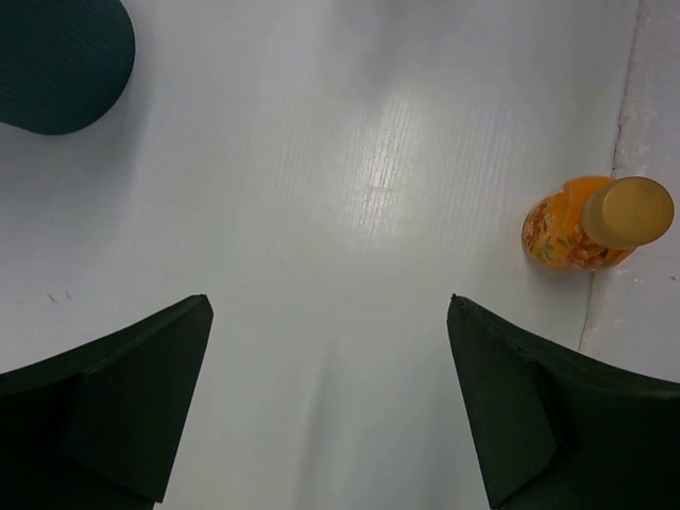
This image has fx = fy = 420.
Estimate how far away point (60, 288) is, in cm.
40.1
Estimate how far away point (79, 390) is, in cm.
7.7
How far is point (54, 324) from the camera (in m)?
0.399
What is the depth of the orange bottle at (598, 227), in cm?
26.9
